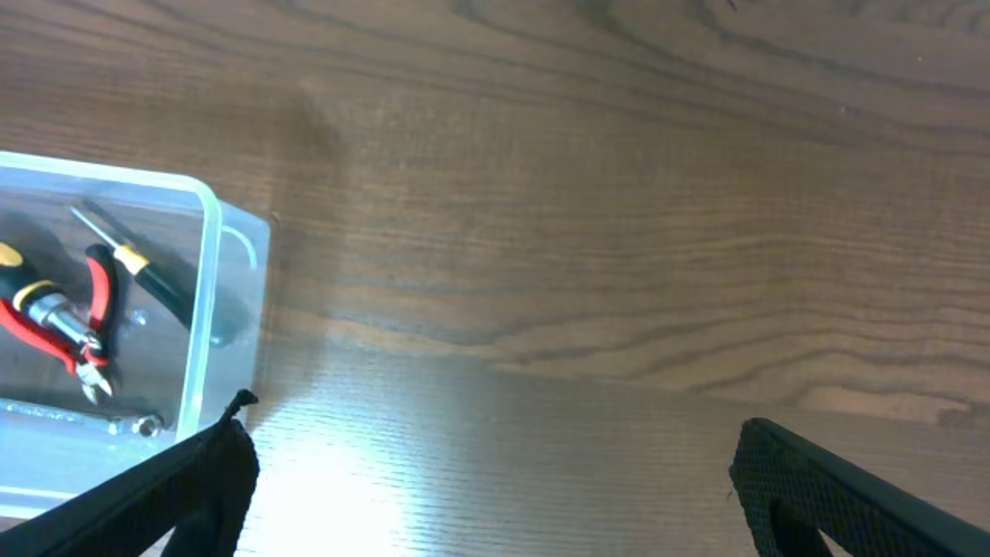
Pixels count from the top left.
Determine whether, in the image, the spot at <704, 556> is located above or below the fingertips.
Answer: below
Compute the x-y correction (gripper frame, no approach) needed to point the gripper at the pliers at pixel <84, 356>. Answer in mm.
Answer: 276 millimeters to the left; 117 millimeters down
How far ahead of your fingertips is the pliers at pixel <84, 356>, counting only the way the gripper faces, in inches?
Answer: 8.2 inches
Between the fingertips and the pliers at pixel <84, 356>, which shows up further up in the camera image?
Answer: the pliers at pixel <84, 356>
